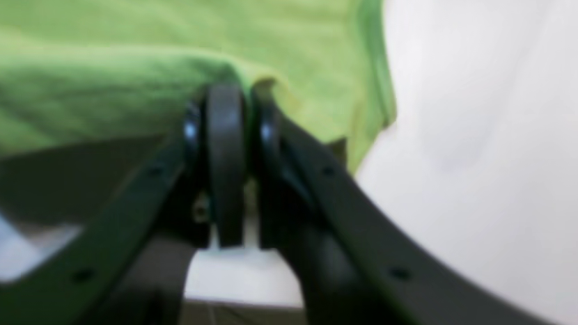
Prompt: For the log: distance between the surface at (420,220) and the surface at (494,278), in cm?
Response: About 7.6 cm, straight-line.

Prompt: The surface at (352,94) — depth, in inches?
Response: Depth: 8.9 in.

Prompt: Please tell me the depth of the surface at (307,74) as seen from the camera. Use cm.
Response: 21.1 cm, roughly.

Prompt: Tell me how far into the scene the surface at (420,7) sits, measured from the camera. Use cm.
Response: Approximately 25.9 cm.

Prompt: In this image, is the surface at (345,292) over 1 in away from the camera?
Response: Yes.

